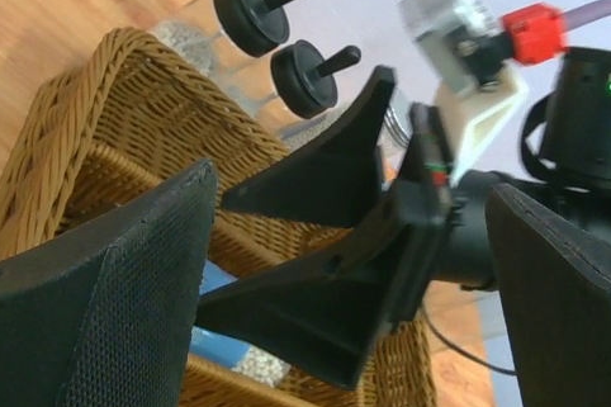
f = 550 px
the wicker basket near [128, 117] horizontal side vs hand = Left
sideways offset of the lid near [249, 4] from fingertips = Left 8 centimeters
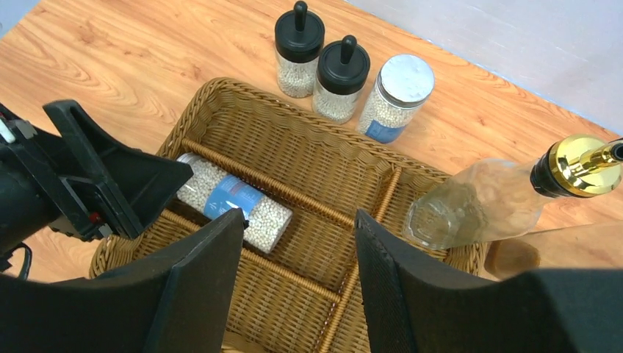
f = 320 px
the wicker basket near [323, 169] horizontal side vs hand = Right
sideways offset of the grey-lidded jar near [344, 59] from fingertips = Right 5 centimeters
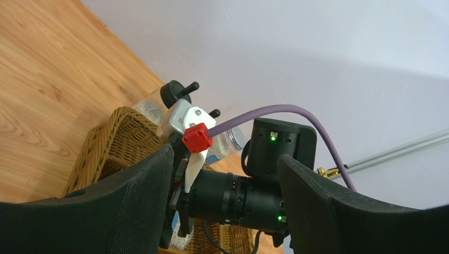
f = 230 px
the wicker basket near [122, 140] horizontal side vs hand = Left
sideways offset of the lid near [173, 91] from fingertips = Left 10 centimeters
